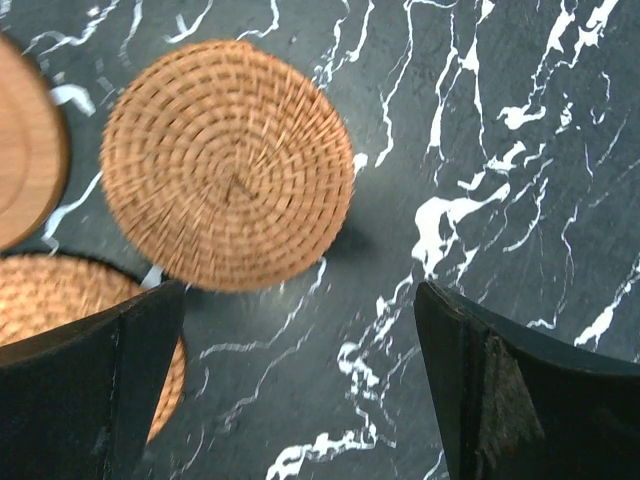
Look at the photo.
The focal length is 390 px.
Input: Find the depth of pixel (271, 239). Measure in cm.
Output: That's 16.7 cm.
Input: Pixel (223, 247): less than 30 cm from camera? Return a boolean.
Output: True
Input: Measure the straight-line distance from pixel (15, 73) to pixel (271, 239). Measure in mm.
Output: It's about 106 mm.
